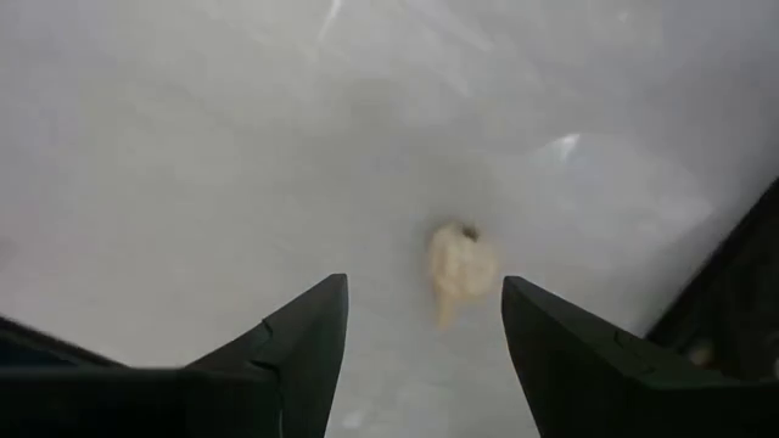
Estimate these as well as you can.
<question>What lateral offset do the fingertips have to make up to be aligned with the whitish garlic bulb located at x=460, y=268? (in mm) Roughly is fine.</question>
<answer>24 millimetres to the right</answer>
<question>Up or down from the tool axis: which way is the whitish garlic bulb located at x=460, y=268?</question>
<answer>down</answer>
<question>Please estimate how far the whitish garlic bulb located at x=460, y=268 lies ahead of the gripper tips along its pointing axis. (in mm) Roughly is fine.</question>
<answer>approximately 80 millimetres</answer>
